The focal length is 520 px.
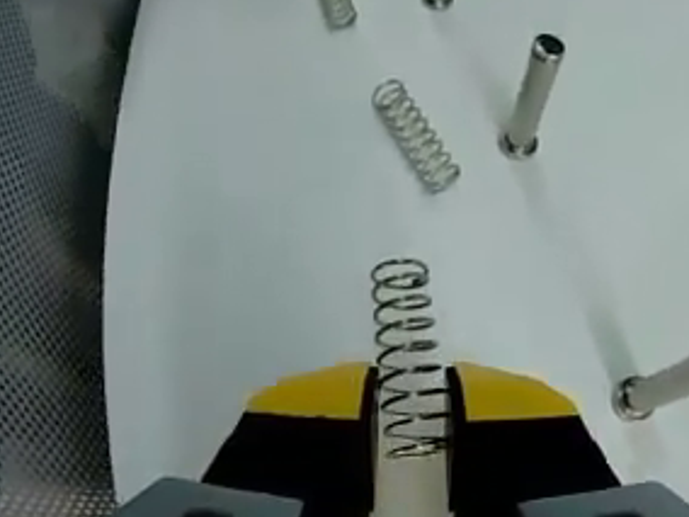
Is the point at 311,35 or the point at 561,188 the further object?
the point at 311,35

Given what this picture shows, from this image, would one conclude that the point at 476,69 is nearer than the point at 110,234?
No

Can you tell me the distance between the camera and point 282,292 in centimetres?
19.1

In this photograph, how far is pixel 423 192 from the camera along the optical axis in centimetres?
20.3

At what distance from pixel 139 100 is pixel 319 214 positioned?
0.380 feet

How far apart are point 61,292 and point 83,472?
81 millimetres

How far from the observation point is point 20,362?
0.171 m

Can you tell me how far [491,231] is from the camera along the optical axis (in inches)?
7.63

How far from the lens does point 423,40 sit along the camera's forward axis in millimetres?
238

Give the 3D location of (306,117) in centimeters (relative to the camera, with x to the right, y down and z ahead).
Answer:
(-1.7, -6.2, 22.3)

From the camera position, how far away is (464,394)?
3.94 inches

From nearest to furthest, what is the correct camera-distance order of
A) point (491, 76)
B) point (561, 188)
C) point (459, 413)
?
point (459, 413), point (561, 188), point (491, 76)

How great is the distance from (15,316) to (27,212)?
2.01 inches

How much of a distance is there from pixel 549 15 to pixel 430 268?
165 millimetres

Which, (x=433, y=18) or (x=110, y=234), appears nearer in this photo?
(x=110, y=234)

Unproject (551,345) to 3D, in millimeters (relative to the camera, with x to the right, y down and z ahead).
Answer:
(73, 34, 173)

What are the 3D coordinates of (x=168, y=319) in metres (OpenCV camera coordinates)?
(-0.067, 0.025, 0.189)

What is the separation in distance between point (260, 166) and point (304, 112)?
0.108 ft

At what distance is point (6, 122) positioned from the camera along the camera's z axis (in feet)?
0.656

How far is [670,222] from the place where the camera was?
0.614ft

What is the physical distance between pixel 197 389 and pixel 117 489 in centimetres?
5.2

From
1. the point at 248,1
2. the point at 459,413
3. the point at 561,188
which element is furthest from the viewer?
the point at 248,1

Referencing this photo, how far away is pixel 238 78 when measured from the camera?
0.775 ft
